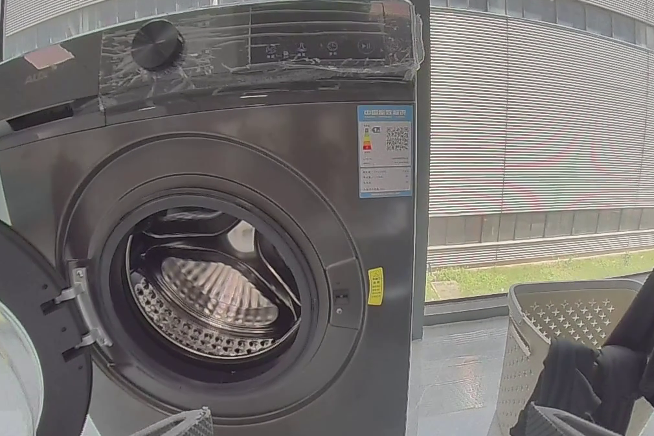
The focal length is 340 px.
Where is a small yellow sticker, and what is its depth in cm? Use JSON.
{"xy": [373, 274], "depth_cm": 44.1}
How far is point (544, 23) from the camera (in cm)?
94.5
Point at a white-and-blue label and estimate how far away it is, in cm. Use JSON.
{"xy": [386, 126], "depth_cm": 38.2}
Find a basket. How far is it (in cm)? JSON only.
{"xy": [546, 312], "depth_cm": 73.0}
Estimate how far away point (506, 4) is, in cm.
91.2
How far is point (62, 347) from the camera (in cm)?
35.9
